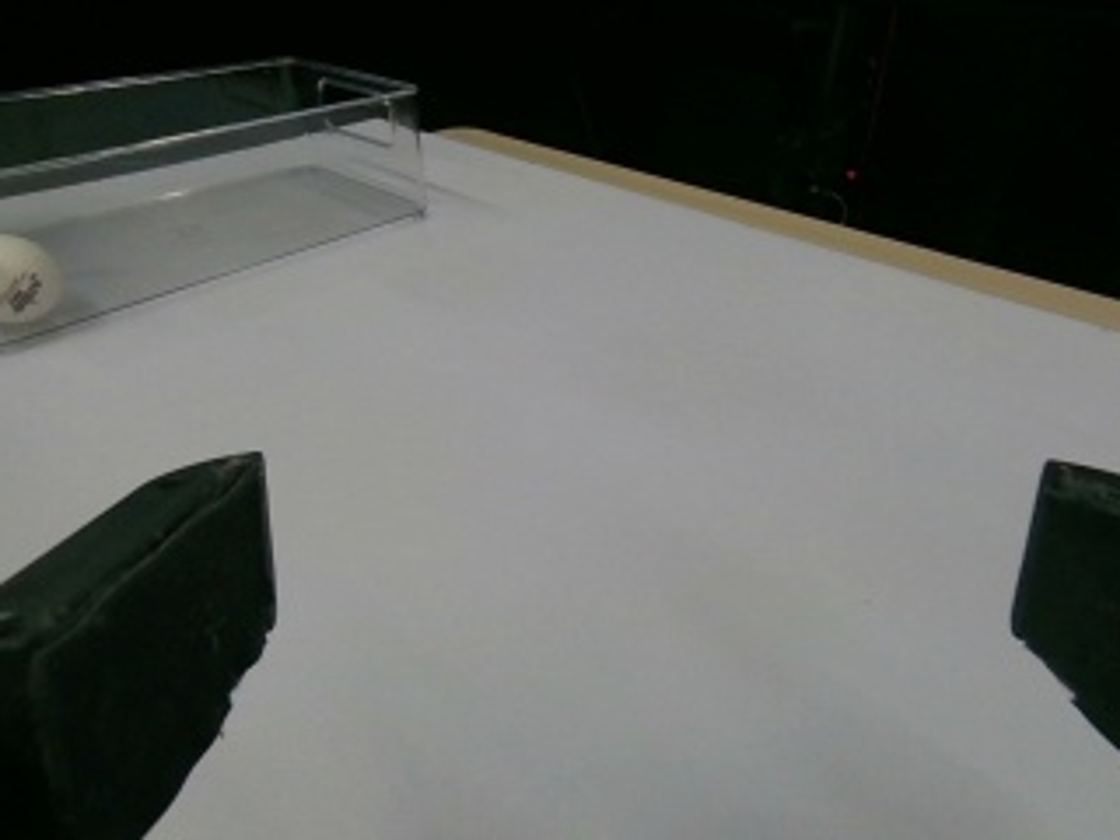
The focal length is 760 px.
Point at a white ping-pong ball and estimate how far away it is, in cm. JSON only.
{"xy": [8, 271], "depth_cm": 33.8}
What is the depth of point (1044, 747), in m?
0.185
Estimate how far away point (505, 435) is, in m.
0.294
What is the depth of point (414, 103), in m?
0.452
